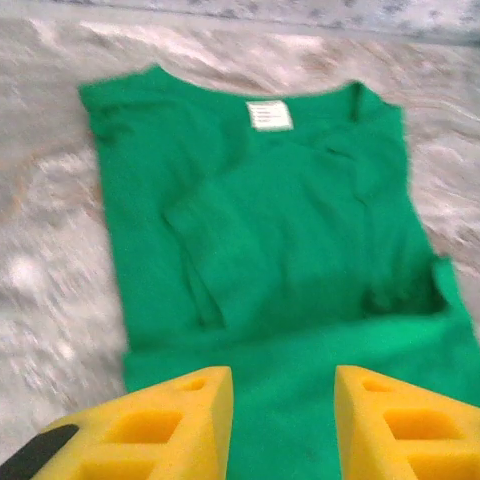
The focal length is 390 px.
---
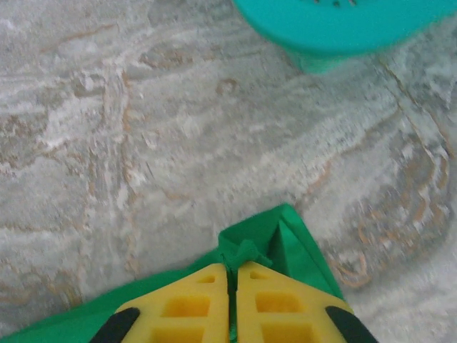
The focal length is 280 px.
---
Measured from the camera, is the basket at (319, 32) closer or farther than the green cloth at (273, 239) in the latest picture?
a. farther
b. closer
b.
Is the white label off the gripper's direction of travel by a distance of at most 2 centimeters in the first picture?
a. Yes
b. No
b.
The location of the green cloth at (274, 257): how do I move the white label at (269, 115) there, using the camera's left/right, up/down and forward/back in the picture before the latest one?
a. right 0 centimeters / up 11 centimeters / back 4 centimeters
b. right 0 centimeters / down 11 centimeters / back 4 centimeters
b.
